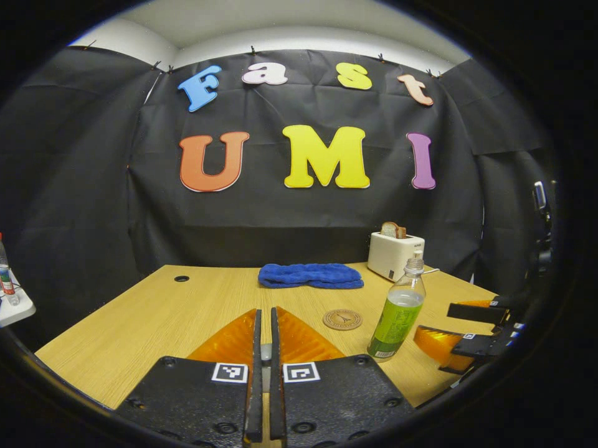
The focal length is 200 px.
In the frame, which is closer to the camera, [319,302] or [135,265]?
[319,302]

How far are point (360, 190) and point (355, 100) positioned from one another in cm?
49.9

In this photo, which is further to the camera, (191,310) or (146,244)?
(146,244)

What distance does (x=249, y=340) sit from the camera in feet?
0.30

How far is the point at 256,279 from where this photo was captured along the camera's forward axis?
603 millimetres

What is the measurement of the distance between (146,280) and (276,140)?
754 millimetres

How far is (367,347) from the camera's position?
259mm

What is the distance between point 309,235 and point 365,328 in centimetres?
43.7

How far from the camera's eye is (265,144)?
719mm

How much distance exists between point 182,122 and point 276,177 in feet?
1.84

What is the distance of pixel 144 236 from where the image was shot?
0.66m

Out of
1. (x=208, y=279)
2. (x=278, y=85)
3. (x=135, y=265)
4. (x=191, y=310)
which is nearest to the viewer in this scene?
(x=191, y=310)

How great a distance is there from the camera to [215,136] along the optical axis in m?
0.71

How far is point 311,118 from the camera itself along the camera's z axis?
0.72m

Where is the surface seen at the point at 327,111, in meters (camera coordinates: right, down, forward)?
(0.144, -0.546, 0.724)

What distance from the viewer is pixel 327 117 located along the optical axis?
72.2 cm

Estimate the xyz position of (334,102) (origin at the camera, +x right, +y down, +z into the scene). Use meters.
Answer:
(0.184, -0.611, 0.727)

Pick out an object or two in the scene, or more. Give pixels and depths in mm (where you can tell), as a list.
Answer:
- white toaster (395, 255): 548 mm
- bottle (397, 314): 212 mm
- blue towel (310, 275): 572 mm
- round coaster (342, 319): 378 mm
- side shelf (17, 313)
